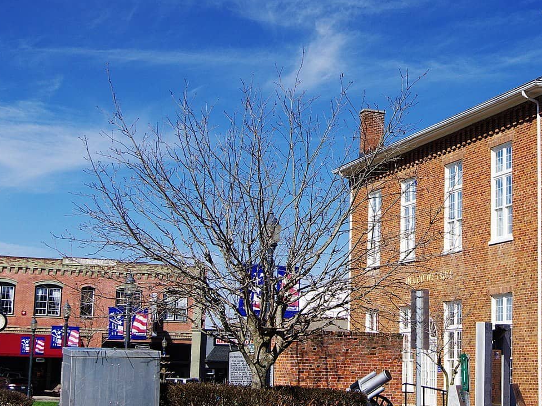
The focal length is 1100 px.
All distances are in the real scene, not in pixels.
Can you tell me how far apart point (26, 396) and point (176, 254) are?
14.2ft

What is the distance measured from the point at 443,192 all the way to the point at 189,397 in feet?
71.6

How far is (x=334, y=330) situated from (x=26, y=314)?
32.9m

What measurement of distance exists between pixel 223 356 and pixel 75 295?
1065cm

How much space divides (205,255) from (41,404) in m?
29.4

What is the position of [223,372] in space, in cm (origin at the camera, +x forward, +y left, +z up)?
(5932, 238, -883)

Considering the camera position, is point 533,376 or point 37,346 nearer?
point 533,376

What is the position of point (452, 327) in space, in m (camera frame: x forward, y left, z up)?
(33.24, -5.47, -3.78)

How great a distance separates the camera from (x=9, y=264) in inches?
2498

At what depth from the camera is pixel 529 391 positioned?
28276mm

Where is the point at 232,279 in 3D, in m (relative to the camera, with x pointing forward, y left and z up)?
(14.88, 0.49, -1.01)

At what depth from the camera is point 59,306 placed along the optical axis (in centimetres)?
6346

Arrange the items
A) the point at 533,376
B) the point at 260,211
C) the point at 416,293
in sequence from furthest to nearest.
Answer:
the point at 533,376 > the point at 260,211 > the point at 416,293

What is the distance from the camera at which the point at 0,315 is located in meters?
37.6

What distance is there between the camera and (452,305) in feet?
110

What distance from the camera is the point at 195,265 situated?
15011mm

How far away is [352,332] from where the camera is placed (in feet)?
107

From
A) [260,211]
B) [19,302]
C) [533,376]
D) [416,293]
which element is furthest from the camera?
[19,302]

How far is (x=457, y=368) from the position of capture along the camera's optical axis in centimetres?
2960

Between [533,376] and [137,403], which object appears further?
[533,376]

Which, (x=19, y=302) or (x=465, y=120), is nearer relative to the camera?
(x=465, y=120)

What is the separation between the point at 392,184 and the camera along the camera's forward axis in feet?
112

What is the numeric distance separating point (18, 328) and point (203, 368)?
10307 millimetres
